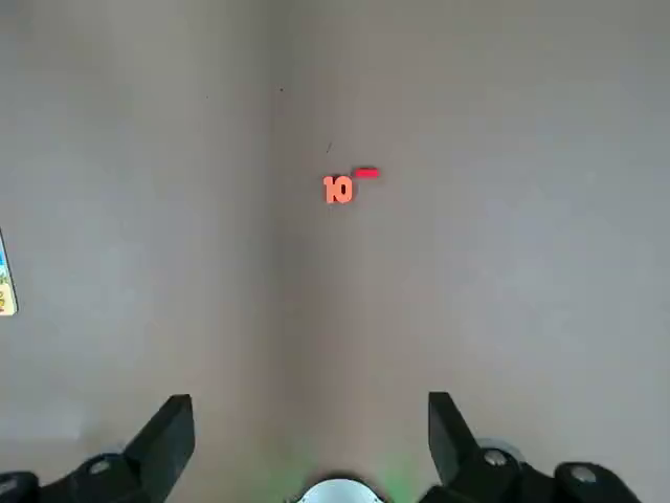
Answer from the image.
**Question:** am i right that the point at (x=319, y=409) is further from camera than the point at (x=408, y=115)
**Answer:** Yes.

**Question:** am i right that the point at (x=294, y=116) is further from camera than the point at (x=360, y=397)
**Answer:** No.

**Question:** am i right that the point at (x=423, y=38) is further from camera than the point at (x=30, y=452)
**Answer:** No.

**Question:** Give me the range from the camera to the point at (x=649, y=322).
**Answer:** The point at (x=649, y=322) sits about 61.5cm away.

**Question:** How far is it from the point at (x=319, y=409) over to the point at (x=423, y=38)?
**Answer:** ~57.4cm

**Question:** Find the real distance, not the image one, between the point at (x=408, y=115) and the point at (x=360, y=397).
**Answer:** roughly 44.0cm

